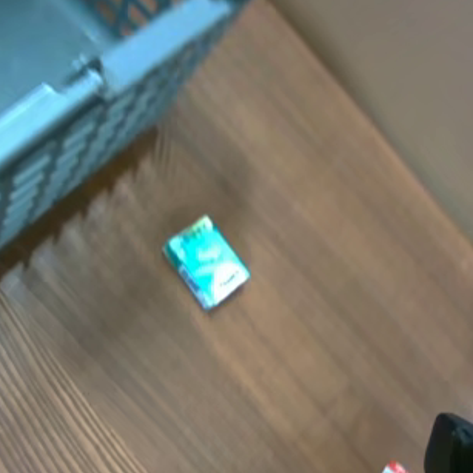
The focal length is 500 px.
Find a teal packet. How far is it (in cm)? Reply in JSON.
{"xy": [205, 262], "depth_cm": 47.1}
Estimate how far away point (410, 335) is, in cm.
56.2
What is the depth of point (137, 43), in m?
0.210
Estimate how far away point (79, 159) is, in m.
0.341
